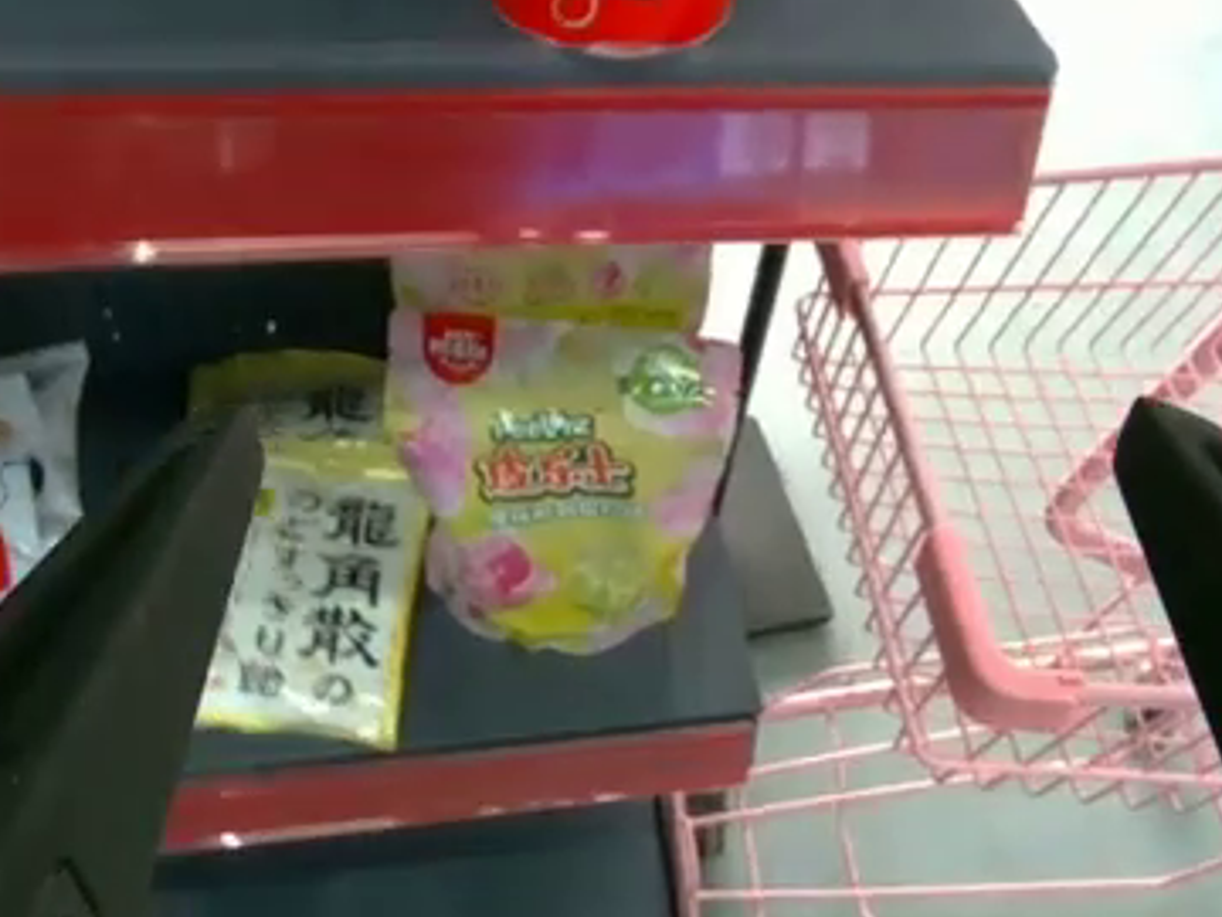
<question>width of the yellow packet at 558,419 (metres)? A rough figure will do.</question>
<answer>Approx. 0.15 m.</answer>
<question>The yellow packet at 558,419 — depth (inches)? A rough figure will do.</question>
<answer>Approx. 22 in.</answer>
